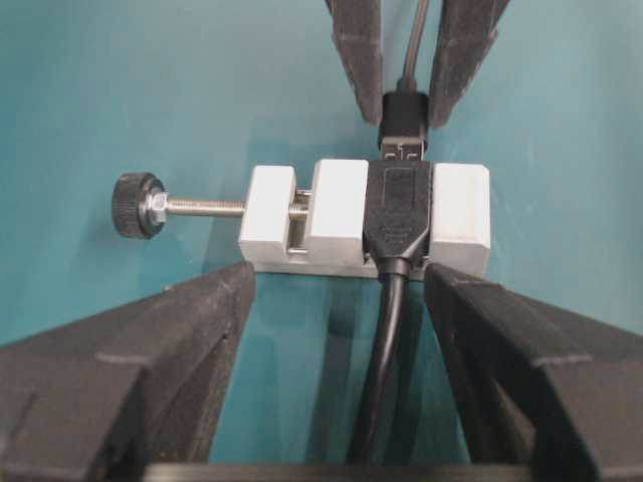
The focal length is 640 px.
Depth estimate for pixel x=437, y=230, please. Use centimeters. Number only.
15.7

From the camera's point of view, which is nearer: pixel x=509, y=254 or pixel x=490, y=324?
pixel x=490, y=324

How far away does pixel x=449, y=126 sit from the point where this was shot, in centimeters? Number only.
20.4

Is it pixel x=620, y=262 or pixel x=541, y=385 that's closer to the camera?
pixel x=541, y=385

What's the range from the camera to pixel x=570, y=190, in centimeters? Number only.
18.7

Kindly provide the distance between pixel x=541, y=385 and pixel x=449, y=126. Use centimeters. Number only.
12.3

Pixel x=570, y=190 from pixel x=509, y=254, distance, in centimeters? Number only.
2.9

